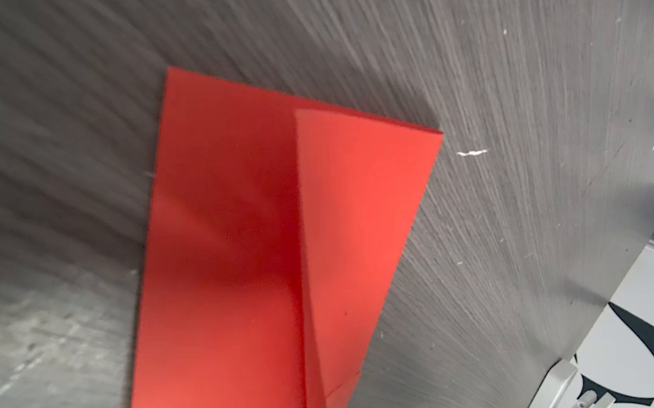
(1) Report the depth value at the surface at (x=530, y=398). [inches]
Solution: 21.8 in
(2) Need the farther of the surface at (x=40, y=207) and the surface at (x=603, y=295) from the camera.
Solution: The surface at (x=603, y=295)
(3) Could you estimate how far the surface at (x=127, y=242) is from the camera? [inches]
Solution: 3.5 in
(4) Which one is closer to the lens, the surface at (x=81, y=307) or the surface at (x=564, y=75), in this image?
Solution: The surface at (x=81, y=307)
